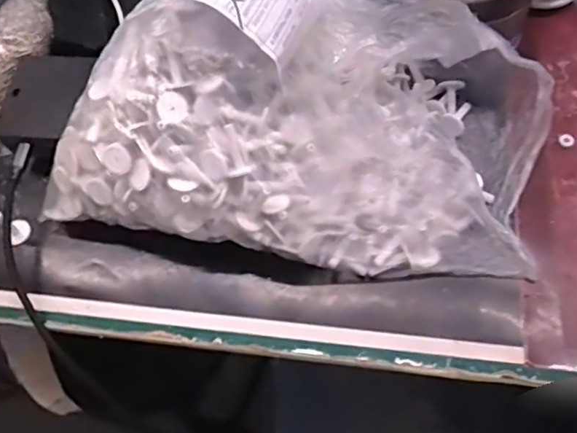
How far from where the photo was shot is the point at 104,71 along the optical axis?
380 mm

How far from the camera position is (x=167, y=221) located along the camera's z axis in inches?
14.99

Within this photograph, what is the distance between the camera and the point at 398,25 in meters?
0.372

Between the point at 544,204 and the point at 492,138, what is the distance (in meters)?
0.066

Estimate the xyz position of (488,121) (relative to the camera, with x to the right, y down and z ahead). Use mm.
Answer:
(161, -77, 440)

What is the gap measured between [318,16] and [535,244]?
0.222 m

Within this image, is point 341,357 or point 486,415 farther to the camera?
point 486,415

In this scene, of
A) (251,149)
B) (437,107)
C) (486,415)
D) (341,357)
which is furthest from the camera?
(486,415)

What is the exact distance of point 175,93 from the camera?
351mm

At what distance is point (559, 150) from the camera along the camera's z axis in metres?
0.428

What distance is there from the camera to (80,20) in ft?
1.684

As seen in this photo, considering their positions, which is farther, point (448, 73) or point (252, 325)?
point (448, 73)

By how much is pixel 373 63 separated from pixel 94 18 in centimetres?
29.2

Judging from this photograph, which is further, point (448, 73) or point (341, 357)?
point (448, 73)

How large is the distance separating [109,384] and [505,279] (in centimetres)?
52.6

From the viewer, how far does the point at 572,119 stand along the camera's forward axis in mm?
441

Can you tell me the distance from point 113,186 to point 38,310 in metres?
0.111

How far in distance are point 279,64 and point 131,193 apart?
5.16 inches

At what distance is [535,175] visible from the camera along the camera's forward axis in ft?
1.359

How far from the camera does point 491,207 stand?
41.0 centimetres

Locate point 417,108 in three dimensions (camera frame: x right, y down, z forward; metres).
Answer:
(0.102, -0.085, 0.431)

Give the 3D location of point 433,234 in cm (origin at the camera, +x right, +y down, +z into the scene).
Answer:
(9.9, 1.2, 38.0)

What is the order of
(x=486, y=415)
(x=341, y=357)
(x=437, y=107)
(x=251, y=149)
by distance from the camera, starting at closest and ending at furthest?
(x=251, y=149) → (x=341, y=357) → (x=437, y=107) → (x=486, y=415)
